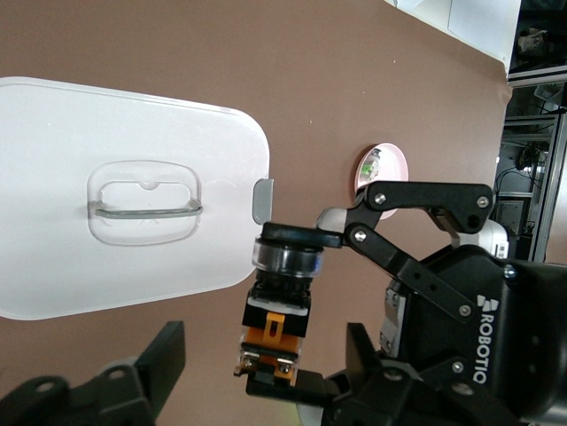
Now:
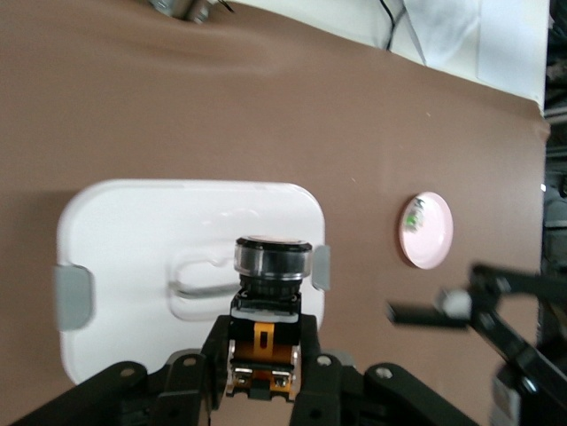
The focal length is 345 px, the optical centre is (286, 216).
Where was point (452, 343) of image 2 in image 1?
hidden
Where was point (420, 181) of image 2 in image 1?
[380, 131]
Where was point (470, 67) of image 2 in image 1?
[443, 16]
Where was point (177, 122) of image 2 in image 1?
[112, 31]
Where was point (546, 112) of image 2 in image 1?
[510, 74]
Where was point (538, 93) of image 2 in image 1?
[505, 55]
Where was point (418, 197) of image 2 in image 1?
[376, 147]
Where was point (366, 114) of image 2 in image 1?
[329, 51]
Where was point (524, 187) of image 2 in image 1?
[481, 149]
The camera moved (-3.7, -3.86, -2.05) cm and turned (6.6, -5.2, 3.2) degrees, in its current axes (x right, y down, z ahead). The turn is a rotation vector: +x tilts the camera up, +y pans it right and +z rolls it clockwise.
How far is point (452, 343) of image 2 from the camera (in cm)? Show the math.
Same point in image 1: hidden, so can't triangulate
Depth by eye ≈ 92.3 cm
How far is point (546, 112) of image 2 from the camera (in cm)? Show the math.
Same point in image 1: (510, 74)
Lens distortion: small
Corrected for the turn = (510, 74) rotated by (-6.6, 5.2, -3.2) degrees = (539, 98)
Parallax in y = 98 − 112 = -14 px
Pixels from centre = 98 − 216 = -118 px
Depth = (focal length × move down − pixels from centre × move ahead) ÷ parallax = (345 × (-3.86) − (-118) × (-2.05)) ÷ (-14) = (-1331.7 − 241.9) ÷ (-14) = -1573.6 ÷ (-14) = 112.4 cm
